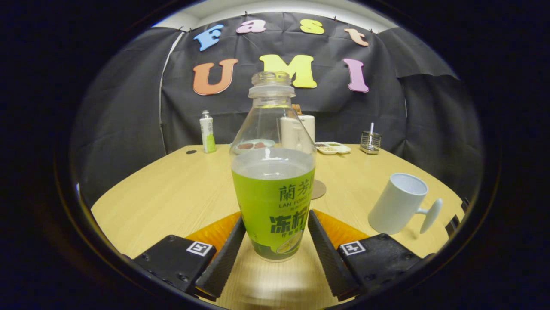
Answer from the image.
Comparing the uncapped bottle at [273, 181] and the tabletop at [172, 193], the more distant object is the tabletop.
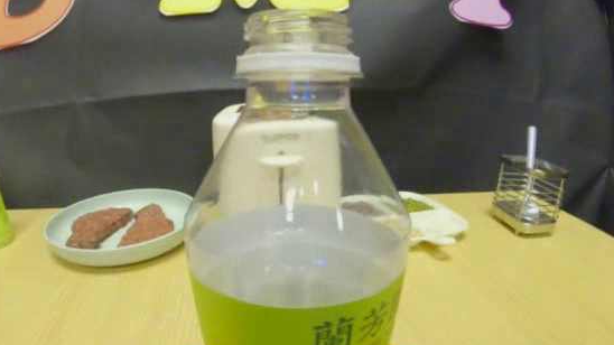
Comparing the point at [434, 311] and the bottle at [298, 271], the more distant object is the point at [434, 311].
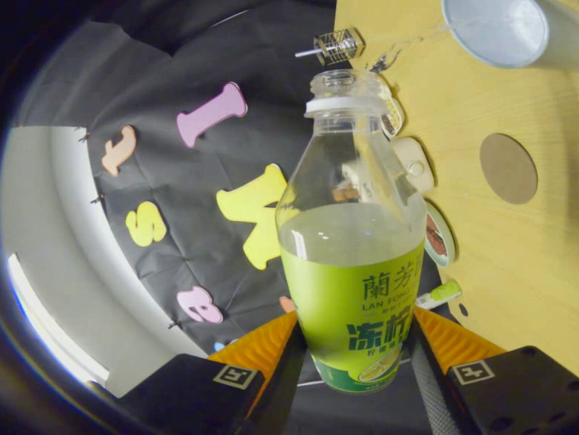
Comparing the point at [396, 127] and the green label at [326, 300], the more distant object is the point at [396, 127].
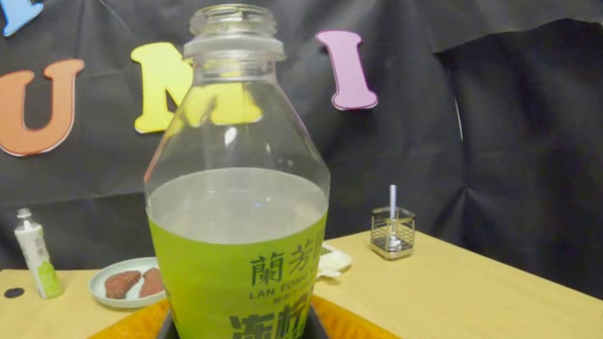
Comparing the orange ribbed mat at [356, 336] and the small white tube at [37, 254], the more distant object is the small white tube.
